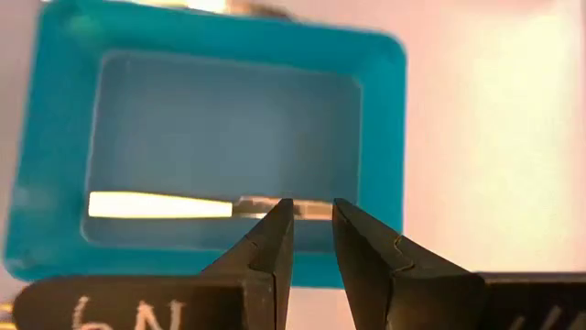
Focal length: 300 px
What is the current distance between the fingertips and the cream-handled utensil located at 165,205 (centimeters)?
18.8
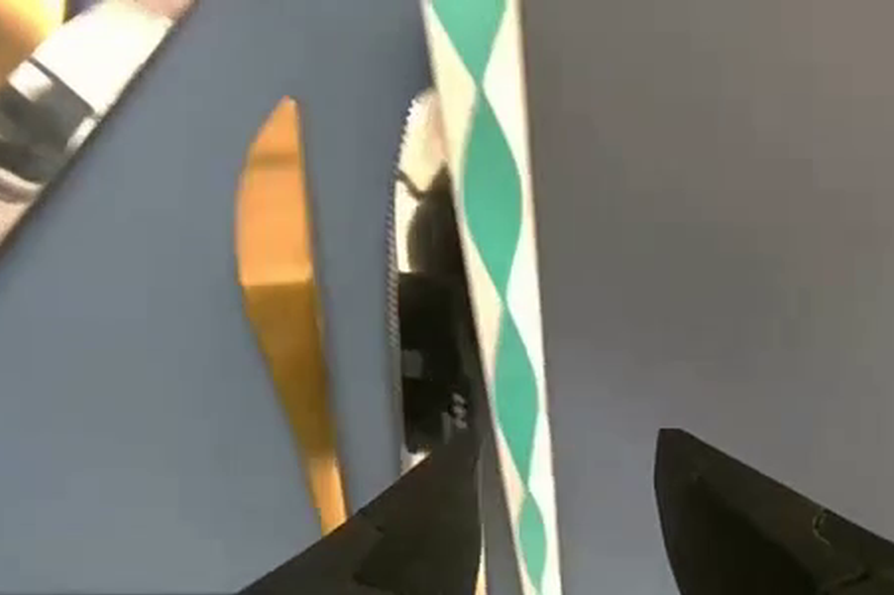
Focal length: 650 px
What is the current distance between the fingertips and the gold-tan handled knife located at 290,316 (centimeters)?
6.4
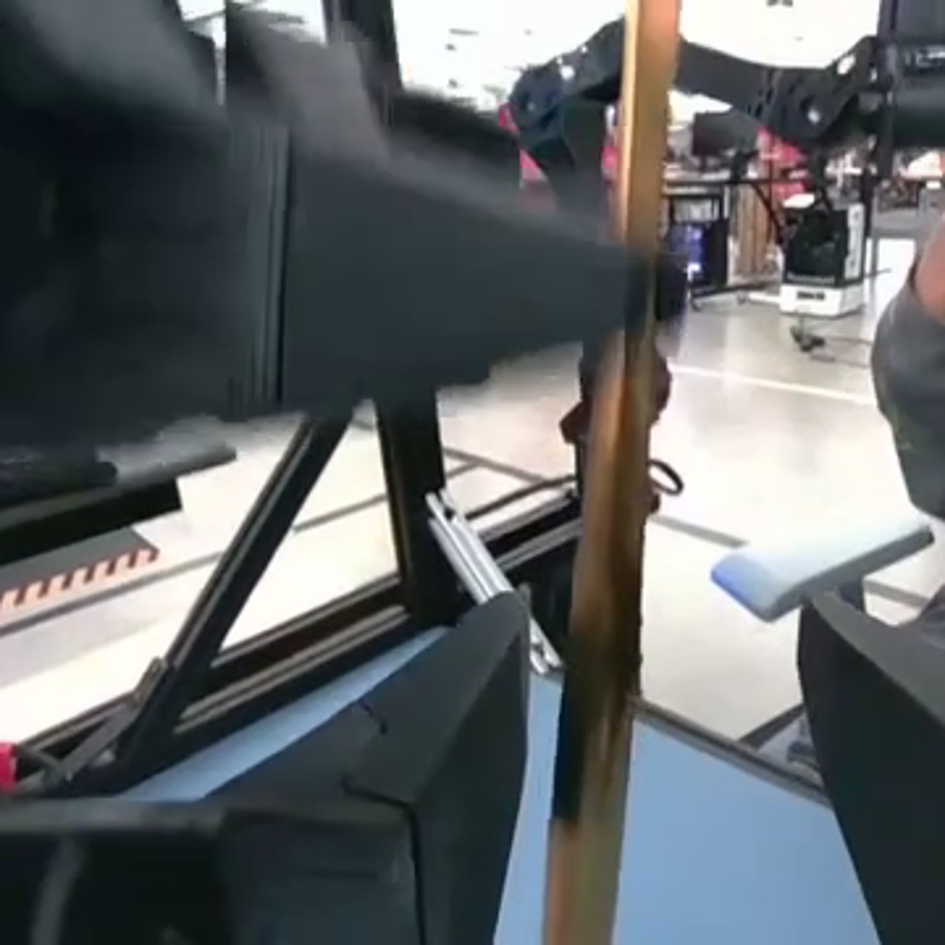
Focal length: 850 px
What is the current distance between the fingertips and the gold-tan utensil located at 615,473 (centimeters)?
2.8
